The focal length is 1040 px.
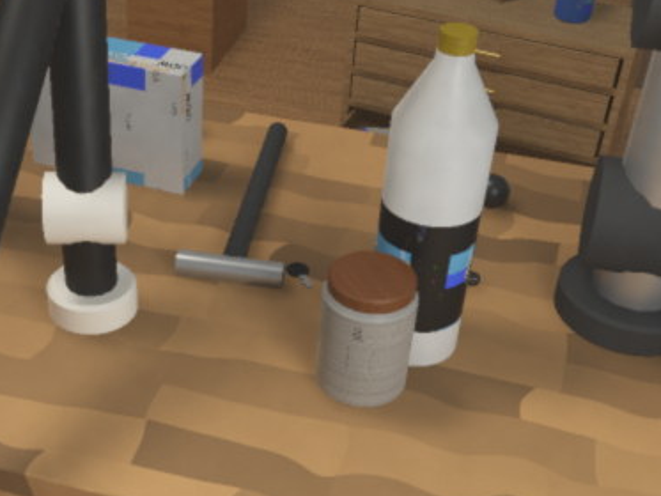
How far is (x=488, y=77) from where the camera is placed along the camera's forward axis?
2479mm

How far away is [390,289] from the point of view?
2.859ft

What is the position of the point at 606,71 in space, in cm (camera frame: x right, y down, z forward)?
(60.2, -38.4, 236.8)

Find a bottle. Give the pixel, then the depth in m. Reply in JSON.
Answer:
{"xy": [438, 186], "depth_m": 0.870}

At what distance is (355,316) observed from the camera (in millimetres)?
867

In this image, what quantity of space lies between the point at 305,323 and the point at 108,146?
0.260m

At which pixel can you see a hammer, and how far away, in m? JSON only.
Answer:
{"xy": [243, 229], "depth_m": 1.103}

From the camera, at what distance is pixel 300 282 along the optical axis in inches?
42.29

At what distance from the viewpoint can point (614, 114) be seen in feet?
7.945

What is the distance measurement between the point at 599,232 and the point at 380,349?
0.789ft

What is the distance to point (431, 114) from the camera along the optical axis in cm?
84.9

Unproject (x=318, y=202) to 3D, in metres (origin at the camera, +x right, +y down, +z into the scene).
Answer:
(-0.015, -0.052, 1.207)

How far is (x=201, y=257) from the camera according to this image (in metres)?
1.053

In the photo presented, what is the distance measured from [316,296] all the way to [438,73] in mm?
299

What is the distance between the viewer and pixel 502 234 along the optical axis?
1178mm
